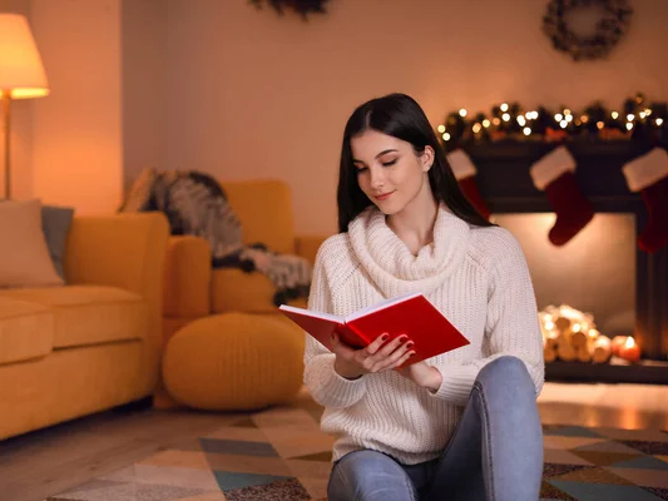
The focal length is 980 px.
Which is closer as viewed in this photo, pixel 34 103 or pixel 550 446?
pixel 550 446

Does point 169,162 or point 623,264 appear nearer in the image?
point 623,264

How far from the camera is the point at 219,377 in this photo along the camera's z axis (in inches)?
129

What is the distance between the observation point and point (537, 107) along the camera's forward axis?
4751mm

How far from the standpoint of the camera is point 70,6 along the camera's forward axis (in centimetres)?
476

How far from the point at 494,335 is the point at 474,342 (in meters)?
0.04

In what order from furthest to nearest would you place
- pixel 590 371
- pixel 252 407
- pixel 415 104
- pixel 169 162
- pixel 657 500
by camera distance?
1. pixel 169 162
2. pixel 590 371
3. pixel 252 407
4. pixel 657 500
5. pixel 415 104

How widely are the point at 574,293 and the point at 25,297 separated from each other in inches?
103

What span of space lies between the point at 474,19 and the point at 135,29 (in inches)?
66.6

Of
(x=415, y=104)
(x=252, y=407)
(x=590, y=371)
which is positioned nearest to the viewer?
(x=415, y=104)

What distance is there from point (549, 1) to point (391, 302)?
3.80 m

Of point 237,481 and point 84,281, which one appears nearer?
point 237,481

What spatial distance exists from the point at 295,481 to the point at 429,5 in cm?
321

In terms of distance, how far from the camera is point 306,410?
341 centimetres

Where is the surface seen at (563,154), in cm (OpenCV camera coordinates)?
(101, -42, 434)

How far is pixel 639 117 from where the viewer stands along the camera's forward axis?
4.29 meters

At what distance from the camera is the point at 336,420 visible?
172 cm

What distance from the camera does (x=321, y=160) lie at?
5168 mm

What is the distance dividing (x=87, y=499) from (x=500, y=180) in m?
2.78

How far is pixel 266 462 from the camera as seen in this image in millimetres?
2593

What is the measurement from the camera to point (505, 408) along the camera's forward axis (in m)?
1.39

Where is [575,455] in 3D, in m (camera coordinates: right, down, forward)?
(0.66, 0.56, 2.70)

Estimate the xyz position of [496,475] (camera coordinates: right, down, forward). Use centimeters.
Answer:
(22, 31, 136)
